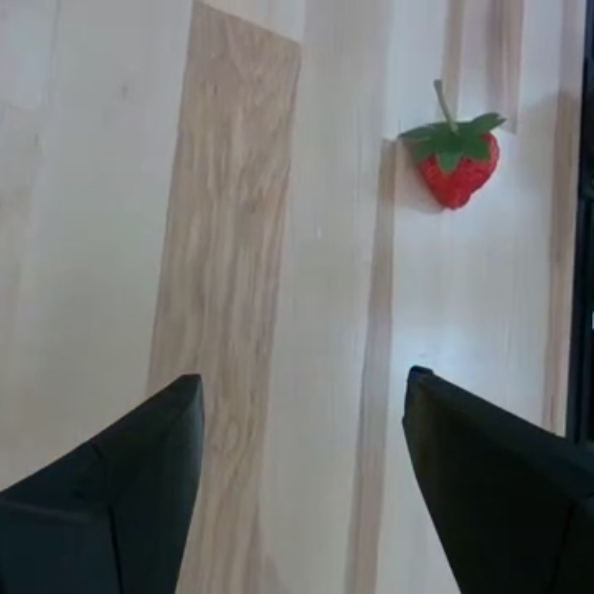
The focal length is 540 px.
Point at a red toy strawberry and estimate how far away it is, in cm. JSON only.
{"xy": [452, 147], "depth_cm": 21.5}
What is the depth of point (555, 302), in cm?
28.1
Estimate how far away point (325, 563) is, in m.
0.209
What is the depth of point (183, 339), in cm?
18.4
